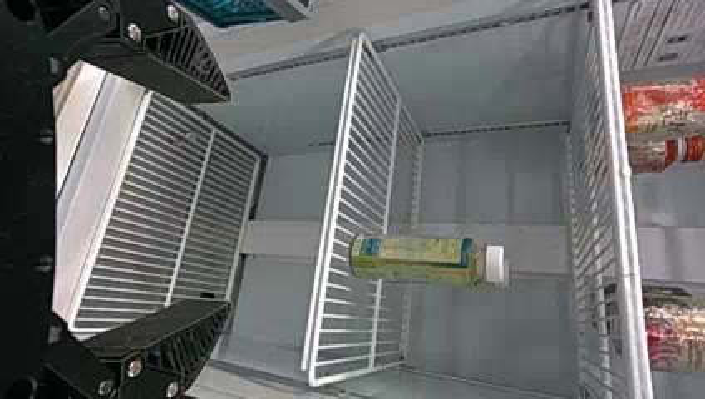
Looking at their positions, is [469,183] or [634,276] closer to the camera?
[634,276]

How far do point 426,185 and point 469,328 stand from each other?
11.45 inches

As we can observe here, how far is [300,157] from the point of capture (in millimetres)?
944

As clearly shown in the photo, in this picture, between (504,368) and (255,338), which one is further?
(255,338)

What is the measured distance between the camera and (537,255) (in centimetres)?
62.5

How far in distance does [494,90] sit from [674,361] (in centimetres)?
43.3

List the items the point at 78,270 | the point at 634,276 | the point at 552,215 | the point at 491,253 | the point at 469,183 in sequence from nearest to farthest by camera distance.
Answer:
the point at 634,276
the point at 491,253
the point at 78,270
the point at 552,215
the point at 469,183

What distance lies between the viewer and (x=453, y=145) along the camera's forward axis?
75.2 centimetres

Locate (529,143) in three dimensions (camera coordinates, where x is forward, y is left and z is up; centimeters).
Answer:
(69.1, -32.9, 10.4)

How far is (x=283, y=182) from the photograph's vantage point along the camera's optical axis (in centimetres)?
94.4

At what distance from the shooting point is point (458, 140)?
2.458 ft

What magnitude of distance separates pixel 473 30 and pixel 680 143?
1.012 feet

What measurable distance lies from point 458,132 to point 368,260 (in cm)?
41.1

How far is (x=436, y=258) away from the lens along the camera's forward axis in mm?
415

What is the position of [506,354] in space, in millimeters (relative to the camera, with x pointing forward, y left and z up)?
(603, -249, -265)

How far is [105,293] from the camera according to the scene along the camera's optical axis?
0.645m

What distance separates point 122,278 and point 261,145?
434 millimetres

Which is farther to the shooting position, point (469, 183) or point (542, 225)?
point (469, 183)

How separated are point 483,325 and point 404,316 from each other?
138mm

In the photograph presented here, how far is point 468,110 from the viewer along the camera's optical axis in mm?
664

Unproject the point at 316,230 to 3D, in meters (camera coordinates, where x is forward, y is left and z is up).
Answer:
(0.833, 0.095, -0.075)

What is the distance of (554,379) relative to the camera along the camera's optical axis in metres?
0.566

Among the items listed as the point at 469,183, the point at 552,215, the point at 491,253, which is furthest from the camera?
the point at 469,183
